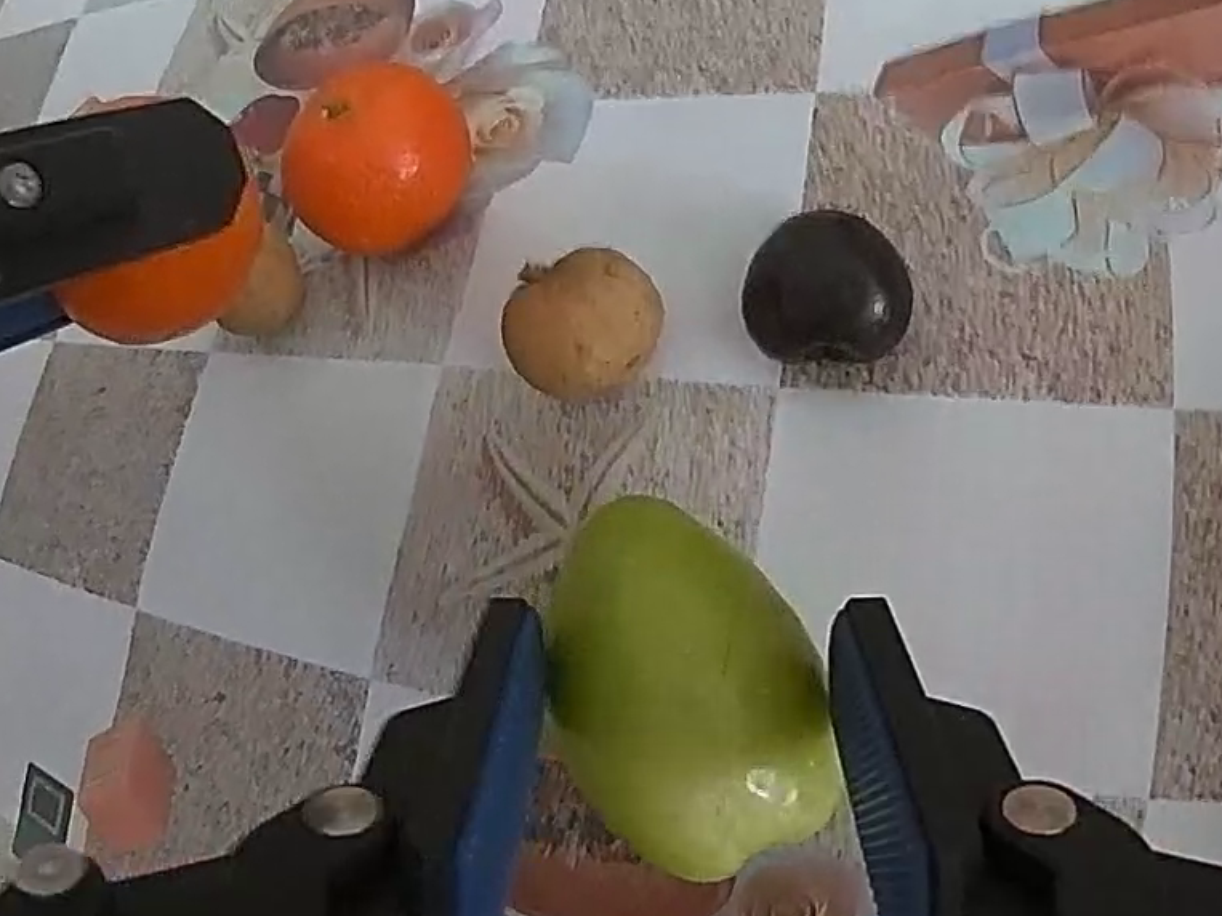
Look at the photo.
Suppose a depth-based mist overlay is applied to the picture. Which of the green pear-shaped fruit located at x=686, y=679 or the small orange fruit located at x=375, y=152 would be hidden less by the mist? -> the green pear-shaped fruit
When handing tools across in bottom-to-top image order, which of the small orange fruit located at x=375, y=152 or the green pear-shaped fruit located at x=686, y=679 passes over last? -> the small orange fruit
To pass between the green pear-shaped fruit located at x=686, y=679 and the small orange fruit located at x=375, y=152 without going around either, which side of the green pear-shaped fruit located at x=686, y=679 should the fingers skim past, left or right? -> left
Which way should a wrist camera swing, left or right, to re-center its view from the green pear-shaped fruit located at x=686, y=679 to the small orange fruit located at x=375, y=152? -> left
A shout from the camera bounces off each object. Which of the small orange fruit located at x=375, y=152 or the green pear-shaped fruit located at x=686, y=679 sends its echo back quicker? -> the green pear-shaped fruit
